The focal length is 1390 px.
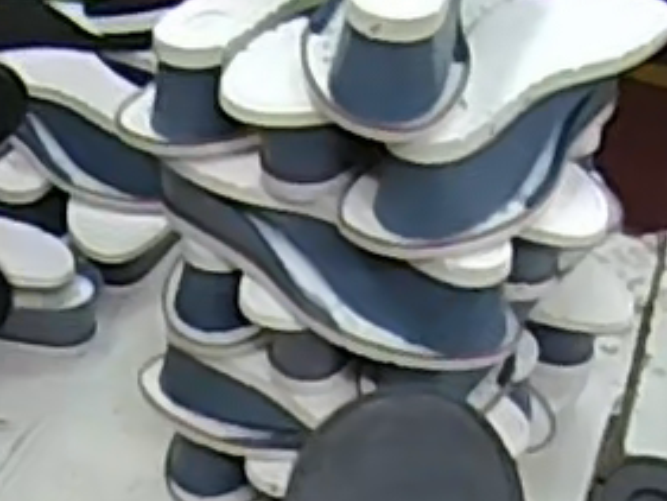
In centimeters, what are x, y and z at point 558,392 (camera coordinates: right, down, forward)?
(16.7, 10.5, 102.6)

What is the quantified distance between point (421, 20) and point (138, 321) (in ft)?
1.60

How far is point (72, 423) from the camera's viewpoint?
1030 mm

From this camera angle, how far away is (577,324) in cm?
100.2

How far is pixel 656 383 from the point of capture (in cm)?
117.8

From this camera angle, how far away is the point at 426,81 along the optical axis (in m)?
0.77

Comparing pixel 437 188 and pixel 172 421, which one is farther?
pixel 172 421

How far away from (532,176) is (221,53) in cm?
19.9

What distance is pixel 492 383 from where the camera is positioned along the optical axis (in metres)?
0.91

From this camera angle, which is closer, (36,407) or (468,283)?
(468,283)

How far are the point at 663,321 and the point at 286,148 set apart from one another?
534 mm

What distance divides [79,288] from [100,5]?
31.3cm

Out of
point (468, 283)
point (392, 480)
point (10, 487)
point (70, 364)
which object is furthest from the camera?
point (70, 364)

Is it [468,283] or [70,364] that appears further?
[70,364]

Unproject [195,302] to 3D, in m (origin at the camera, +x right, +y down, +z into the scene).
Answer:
(-0.092, 0.035, 0.926)

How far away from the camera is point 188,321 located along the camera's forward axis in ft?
3.06

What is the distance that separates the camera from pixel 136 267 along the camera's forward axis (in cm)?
116.8

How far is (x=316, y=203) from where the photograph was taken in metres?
0.82

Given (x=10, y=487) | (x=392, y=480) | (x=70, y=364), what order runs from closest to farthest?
(x=392, y=480)
(x=10, y=487)
(x=70, y=364)

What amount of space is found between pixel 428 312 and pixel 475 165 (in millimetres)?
94

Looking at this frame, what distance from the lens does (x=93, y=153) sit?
1193mm

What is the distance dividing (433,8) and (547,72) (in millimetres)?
117

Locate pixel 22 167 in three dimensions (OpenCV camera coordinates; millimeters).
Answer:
(-265, -70, 1196)
